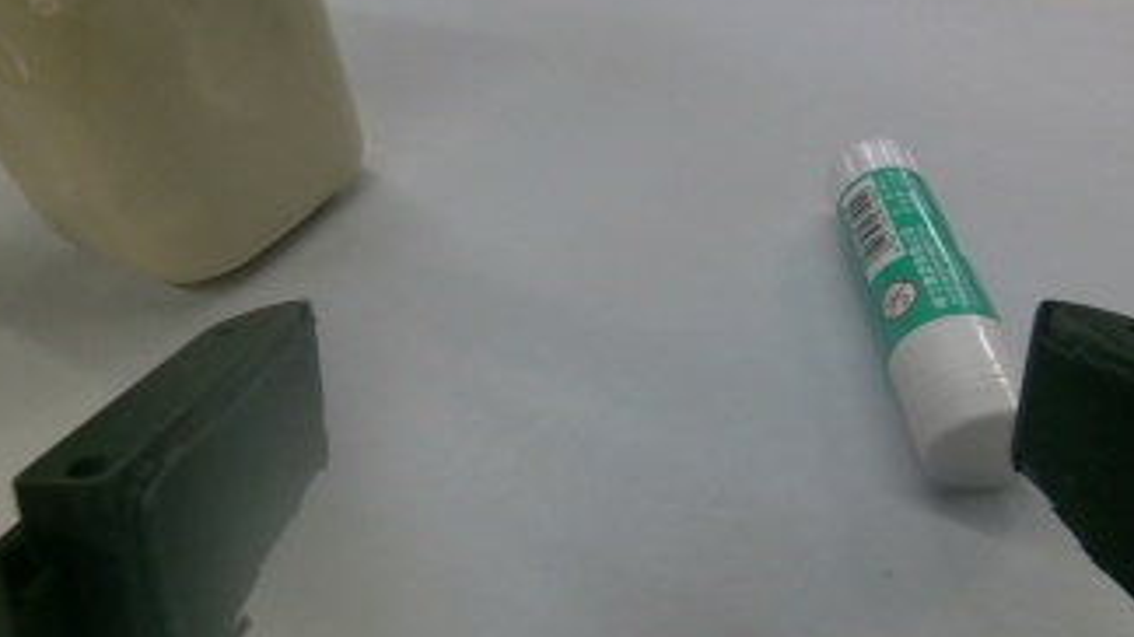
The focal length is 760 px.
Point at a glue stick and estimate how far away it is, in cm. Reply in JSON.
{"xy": [950, 369], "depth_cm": 14.9}
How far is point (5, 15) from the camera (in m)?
0.158
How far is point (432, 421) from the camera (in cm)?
17.8
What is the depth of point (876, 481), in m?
0.158
